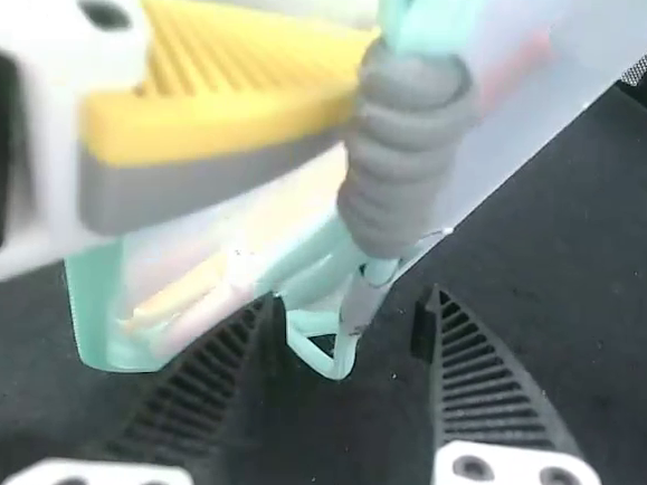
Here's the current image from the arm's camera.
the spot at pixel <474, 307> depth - 26.8 cm
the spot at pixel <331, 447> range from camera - 22.2 cm
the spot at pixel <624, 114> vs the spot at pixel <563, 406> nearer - the spot at pixel <563, 406>
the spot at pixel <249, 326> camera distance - 11.7 cm
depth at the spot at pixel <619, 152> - 36.5 cm
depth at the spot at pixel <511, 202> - 31.9 cm
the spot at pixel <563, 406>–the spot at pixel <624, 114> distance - 25.9 cm
